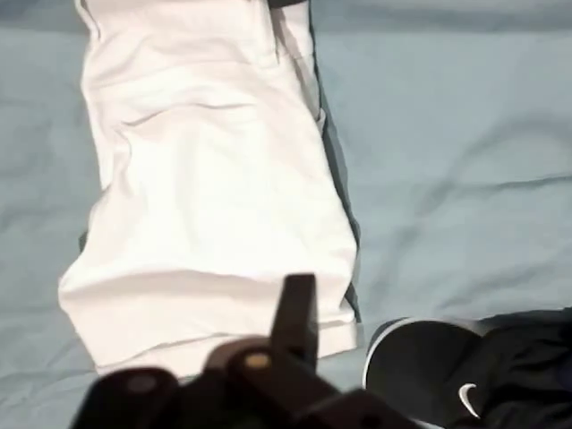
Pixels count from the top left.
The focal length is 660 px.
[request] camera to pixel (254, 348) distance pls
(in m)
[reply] 0.118 m
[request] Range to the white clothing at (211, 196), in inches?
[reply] 22.3 in
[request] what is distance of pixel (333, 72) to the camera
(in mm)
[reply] 504 mm
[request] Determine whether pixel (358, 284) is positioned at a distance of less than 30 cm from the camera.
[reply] no
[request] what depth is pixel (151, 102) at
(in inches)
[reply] 21.1 in
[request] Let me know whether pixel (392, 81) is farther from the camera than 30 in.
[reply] no
